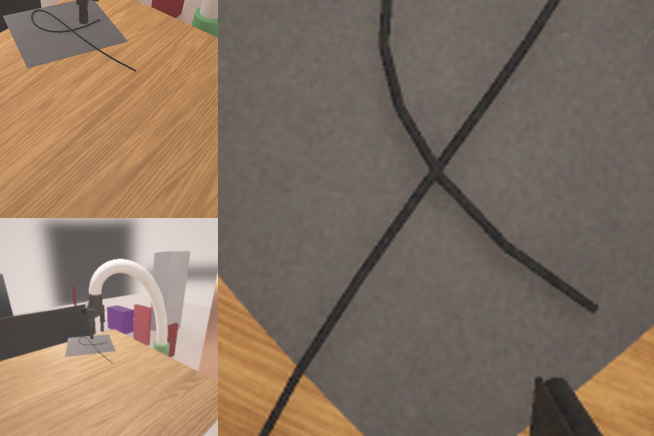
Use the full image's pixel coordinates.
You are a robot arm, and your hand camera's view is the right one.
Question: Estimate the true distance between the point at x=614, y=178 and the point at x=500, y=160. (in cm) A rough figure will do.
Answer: Around 5 cm.

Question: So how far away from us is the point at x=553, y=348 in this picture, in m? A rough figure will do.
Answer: Looks like 0.23 m.

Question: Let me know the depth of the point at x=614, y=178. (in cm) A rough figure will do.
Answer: Somewhere near 22 cm.

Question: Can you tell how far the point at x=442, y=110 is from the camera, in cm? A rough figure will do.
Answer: Depth: 21 cm.

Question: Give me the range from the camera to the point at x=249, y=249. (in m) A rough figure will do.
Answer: It's roughly 0.22 m from the lens.

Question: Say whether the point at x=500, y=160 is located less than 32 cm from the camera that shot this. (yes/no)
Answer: Yes.

